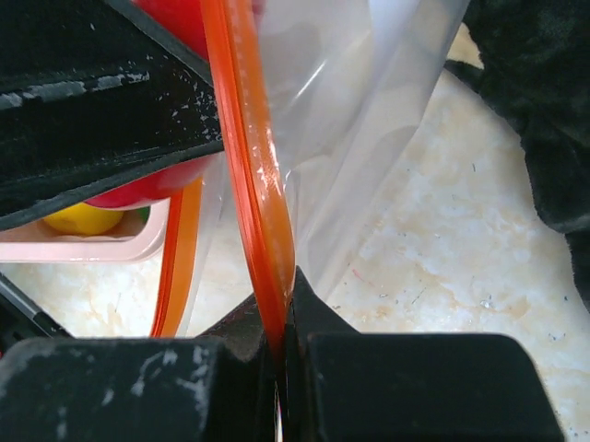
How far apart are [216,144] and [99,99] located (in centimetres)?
3.3

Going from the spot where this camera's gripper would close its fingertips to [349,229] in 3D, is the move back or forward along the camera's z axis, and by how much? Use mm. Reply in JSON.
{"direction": "forward", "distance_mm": 184}

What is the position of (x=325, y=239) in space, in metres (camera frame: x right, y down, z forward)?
(0.028, 0.014, 0.331)

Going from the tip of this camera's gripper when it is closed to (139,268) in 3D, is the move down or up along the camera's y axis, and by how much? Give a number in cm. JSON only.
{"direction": "down", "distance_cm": 2.5}

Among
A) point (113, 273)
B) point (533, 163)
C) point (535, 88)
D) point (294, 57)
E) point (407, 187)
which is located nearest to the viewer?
point (535, 88)

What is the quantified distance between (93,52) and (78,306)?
14.69 inches

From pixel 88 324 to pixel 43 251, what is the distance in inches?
7.29

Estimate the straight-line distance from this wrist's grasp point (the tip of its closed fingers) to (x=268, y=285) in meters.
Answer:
0.061

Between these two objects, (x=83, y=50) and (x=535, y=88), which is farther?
(x=535, y=88)

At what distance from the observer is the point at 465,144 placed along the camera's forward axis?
0.323 metres

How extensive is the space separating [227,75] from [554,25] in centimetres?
22.5

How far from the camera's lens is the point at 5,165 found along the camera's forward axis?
0.071 meters

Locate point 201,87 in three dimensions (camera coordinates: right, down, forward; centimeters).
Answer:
(-2.5, -3.6, 9.6)

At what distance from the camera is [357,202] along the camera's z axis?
1.087 ft

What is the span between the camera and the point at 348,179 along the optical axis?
0.331 meters

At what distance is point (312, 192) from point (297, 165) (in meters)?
0.028

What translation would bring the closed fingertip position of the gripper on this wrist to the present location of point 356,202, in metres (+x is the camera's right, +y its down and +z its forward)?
(0.060, -0.040, 0.182)

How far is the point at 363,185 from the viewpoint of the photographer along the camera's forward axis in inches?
13.02

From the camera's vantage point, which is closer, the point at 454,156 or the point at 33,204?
the point at 33,204

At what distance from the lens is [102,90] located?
80 mm

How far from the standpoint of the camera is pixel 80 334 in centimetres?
37.4

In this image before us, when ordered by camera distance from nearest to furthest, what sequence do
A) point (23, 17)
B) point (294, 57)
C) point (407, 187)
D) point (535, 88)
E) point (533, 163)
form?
point (23, 17) < point (535, 88) < point (533, 163) < point (294, 57) < point (407, 187)

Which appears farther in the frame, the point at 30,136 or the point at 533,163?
the point at 533,163

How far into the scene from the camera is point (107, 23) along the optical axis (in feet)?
0.252

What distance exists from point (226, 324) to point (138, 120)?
0.054 meters

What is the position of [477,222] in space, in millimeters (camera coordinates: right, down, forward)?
(161, -2, 315)

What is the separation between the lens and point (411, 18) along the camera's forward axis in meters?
0.279
